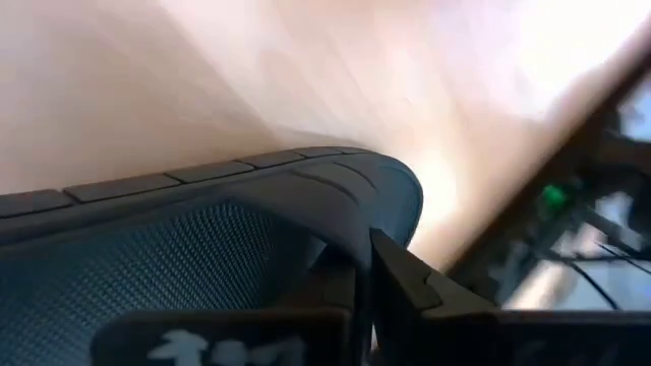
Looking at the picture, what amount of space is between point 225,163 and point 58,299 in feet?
0.213

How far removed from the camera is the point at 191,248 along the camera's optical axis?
0.361 feet

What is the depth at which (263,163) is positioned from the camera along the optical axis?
13.0 centimetres

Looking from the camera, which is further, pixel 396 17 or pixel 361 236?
pixel 396 17

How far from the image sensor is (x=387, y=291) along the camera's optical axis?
74 mm

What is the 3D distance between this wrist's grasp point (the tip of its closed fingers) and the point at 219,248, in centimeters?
4.9

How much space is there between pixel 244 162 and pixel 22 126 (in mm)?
66

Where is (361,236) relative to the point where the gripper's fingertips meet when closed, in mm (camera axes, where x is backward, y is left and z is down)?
(14, 1, -4)

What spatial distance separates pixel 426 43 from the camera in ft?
0.540

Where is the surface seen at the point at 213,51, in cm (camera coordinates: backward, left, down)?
(-11.8, 4.1, -4.8)

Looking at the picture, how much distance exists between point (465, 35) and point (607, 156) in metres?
0.167

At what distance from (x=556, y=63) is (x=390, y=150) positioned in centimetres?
14.9

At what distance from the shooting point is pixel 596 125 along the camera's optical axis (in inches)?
10.42

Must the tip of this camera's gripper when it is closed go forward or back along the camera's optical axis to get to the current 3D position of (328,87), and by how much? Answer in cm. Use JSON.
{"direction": "forward", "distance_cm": 3.7}

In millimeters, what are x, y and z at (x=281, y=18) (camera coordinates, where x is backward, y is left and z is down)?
(-126, 18, -64)

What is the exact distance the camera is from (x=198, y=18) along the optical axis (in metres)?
0.112

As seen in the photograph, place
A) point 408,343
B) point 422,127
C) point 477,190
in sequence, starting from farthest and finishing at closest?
point 477,190 > point 422,127 > point 408,343

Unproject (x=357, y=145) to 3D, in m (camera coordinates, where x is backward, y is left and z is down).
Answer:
(-0.165, -0.015, -0.020)

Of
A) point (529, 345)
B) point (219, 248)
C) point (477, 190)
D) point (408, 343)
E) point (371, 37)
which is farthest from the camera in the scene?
point (477, 190)

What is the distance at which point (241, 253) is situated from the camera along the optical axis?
0.122 meters

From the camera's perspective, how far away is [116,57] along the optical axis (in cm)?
10.3

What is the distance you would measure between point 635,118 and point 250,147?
1.035 ft

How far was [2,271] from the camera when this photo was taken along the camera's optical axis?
0.273ft

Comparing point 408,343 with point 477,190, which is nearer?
point 408,343

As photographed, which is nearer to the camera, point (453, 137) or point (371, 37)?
point (371, 37)

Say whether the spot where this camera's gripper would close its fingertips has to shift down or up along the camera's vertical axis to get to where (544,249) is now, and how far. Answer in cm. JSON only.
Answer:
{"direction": "down", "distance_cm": 3.8}
